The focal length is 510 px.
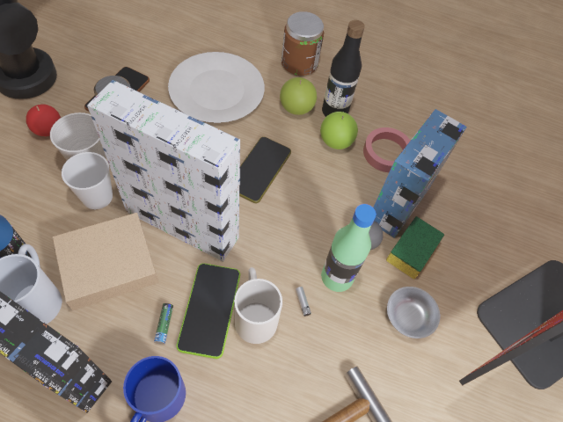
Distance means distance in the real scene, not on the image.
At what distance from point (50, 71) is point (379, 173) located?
2.366 ft

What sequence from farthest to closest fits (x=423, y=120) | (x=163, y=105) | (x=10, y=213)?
1. (x=423, y=120)
2. (x=10, y=213)
3. (x=163, y=105)

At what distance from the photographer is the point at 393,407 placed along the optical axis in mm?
813

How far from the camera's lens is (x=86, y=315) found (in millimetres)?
850

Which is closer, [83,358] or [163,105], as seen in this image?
[83,358]

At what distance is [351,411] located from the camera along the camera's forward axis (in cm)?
78.1

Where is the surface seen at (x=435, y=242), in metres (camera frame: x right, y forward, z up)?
(0.284, 0.927, -0.057)

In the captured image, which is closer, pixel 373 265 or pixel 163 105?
pixel 163 105

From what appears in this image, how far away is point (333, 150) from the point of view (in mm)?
1065

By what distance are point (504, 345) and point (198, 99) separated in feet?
2.534

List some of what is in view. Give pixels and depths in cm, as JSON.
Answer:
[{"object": "cup", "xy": [76, 135], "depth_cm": 98.0}, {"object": "battery", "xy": [164, 323], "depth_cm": 83.4}, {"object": "phone", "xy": [261, 168], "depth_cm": 101.8}]

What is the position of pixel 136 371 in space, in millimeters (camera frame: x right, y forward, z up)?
(-215, 756, -239)

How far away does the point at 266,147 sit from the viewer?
1.046 metres

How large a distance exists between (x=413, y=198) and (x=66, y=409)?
0.642m

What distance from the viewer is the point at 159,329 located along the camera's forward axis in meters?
0.830

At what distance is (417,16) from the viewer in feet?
4.290

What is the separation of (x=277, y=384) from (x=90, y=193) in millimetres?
457

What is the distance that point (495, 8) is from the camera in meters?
1.351
